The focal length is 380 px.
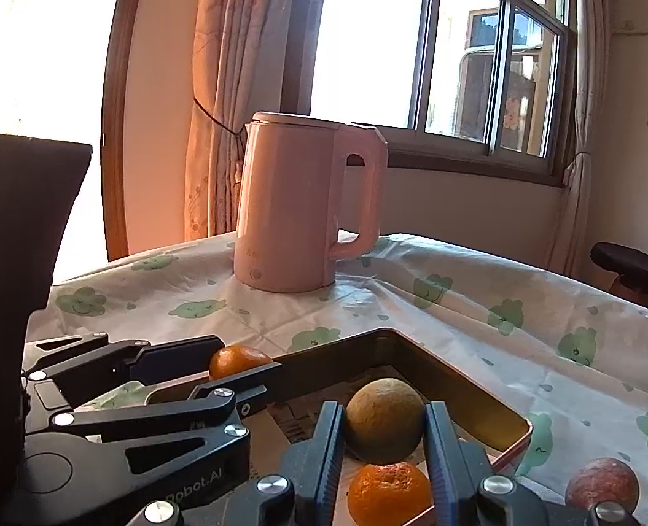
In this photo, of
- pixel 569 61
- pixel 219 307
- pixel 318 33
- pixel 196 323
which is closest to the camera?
pixel 196 323

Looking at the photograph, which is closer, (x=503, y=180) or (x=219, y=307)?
(x=219, y=307)

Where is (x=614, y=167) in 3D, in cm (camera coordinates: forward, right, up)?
(185.5, 182.5, 70.6)

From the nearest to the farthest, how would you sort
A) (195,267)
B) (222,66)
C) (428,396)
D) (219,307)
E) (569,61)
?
1. (428,396)
2. (219,307)
3. (195,267)
4. (222,66)
5. (569,61)

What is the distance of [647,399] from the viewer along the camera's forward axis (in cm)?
25.1

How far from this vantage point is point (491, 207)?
1.729m

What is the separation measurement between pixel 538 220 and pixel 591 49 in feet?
3.819

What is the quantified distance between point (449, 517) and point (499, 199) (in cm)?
192.0

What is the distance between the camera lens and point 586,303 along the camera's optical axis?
0.350m

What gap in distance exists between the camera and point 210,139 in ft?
3.149

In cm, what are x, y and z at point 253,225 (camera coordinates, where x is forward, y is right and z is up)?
(45.9, -8.7, 4.7)

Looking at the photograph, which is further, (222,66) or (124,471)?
(222,66)

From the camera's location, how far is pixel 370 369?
30.6 cm

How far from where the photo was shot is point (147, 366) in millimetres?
160

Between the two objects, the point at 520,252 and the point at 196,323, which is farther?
the point at 520,252

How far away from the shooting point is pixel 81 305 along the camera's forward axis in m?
0.371

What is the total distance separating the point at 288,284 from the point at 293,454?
37.6 cm

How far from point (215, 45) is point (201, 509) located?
107.1cm

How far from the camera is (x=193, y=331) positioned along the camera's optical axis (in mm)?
363

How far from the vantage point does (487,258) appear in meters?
0.447

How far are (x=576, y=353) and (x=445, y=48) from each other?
156.1cm

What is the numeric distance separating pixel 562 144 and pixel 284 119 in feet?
7.144

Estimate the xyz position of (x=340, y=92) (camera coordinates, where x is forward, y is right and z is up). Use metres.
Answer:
(1.301, 0.042, 0.636)
